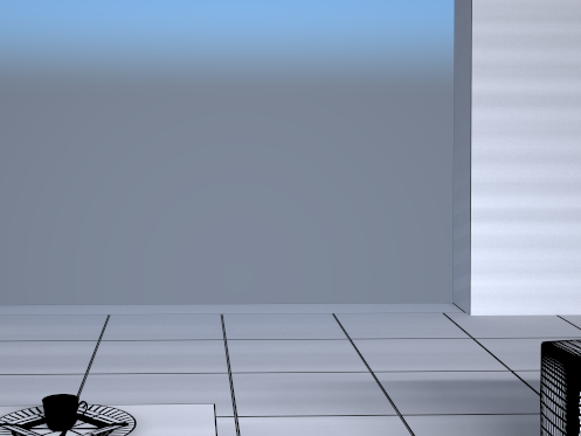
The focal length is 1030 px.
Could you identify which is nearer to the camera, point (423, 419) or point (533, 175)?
point (423, 419)

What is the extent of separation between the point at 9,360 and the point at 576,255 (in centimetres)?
303

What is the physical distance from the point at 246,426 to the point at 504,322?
221cm

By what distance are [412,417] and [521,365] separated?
97cm

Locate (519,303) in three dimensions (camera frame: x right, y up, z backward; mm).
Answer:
(1231, -450, -5711)

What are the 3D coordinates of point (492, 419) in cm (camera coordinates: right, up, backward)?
(73, -72, -389)

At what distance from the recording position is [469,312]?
570cm

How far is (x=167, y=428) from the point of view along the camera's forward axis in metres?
2.46

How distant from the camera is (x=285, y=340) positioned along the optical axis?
199 inches

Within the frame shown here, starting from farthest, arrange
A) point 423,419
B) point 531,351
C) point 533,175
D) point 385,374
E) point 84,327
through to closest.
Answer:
point 533,175 → point 84,327 → point 531,351 → point 385,374 → point 423,419

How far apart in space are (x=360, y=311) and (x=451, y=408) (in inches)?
70.7

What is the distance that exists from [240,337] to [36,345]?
3.19 feet

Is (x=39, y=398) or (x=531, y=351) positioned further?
(x=531, y=351)

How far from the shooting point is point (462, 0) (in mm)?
5682

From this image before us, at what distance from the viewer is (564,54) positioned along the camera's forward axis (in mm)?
5581

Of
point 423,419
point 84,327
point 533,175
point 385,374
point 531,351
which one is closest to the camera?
point 423,419

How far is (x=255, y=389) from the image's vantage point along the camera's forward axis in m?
4.21

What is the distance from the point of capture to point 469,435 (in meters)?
3.70

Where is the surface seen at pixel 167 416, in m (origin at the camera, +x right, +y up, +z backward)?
(-0.30, -0.48, -2.55)

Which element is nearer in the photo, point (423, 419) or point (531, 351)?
point (423, 419)

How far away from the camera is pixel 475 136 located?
5586mm

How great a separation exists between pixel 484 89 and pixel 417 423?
233 centimetres

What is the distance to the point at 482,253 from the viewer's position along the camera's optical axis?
566 centimetres
